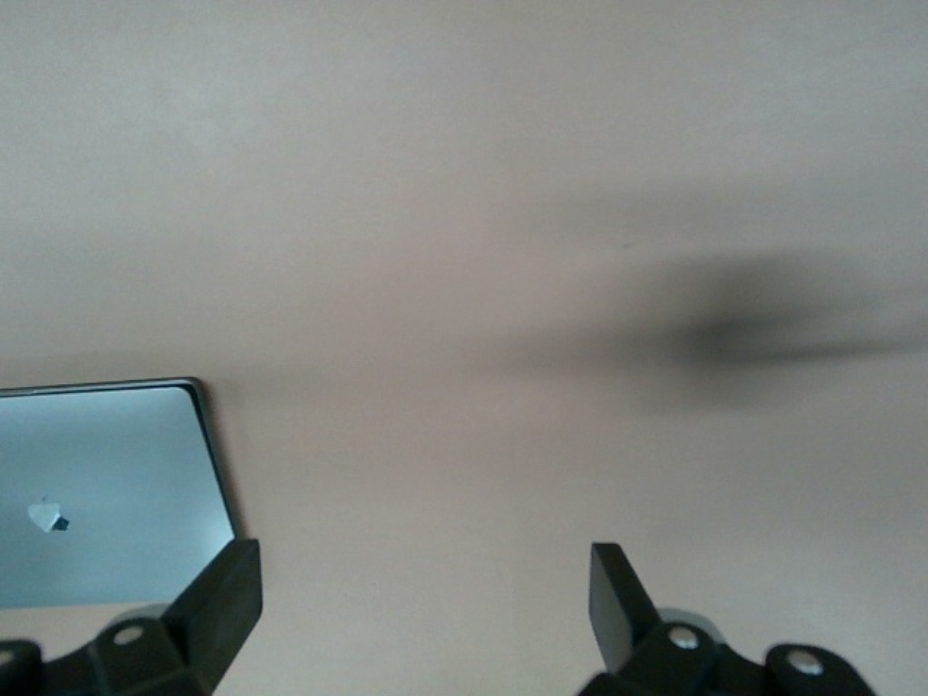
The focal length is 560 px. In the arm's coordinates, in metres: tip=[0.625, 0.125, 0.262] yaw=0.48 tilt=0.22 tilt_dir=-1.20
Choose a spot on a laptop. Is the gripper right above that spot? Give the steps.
Laptop: at (118, 506)
Going straight down, the gripper lands at: (457, 313)
Gap right in the picture ≈ -0.288 m
Gap up in the picture ≈ -0.163 m
Picture right, in the arm's axes = (cos(yaw), sin(yaw)) = (cos(0.48), sin(0.48)) = (0.887, 0.462)
Picture up, in the arm's axes = (-sin(yaw), cos(yaw)) = (-0.462, 0.887)
Move = gap right * picture right + gap up * picture up = -0.288 * (0.887, 0.462) + (-0.163) * (-0.462, 0.887) = (-0.180, -0.278) m
Goal = tip + move = (0.625, 0.125) + (-0.180, -0.278) = (0.445, -0.153) m
Length of the move = sqrt((-0.180)^2 + (-0.278)^2) = 0.331 m
Lined up (within 0.02 m)? 0.331 >= 0.02, so no
